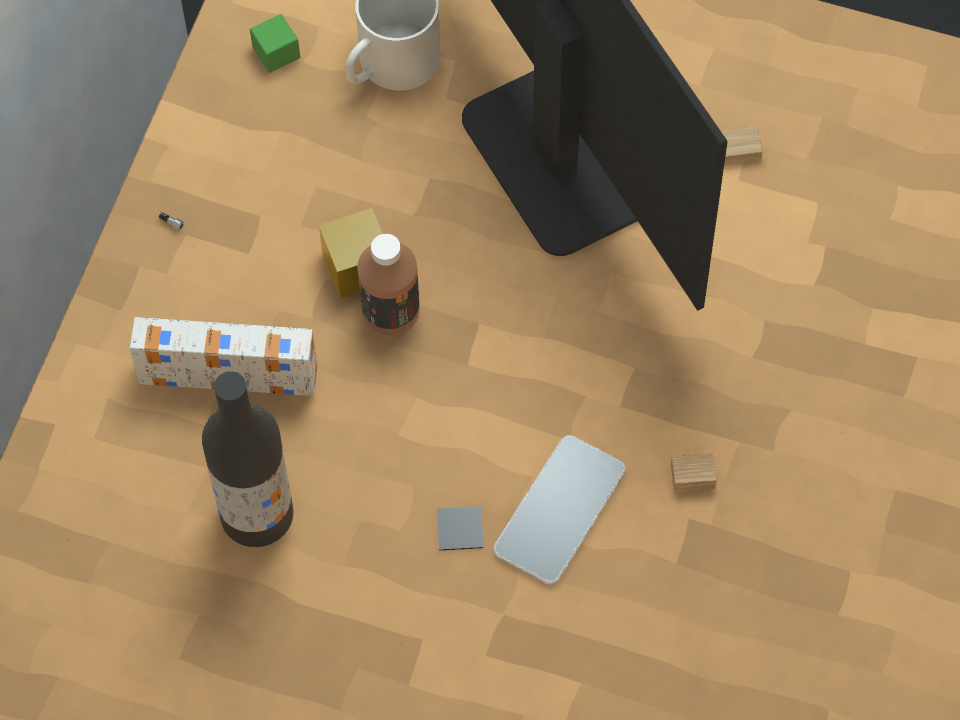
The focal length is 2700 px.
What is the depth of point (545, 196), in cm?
293.9
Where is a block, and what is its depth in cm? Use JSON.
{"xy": [347, 247], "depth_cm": 285.6}
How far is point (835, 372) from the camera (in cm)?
285.2
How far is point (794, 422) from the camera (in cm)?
282.7
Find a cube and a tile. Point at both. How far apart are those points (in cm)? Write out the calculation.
Cube: pixel (275, 43), depth ~ 299.4 cm
Tile: pixel (460, 528), depth ~ 277.3 cm
Difference across the image ~ 56.3 cm
Depth difference = 299.4 - 277.3 = 22.1 cm
Straight-line distance = sqrt(difference across the image**2 + depth difference**2) = sqrt(56.3**2 + 22.1**2) = 60.5 cm
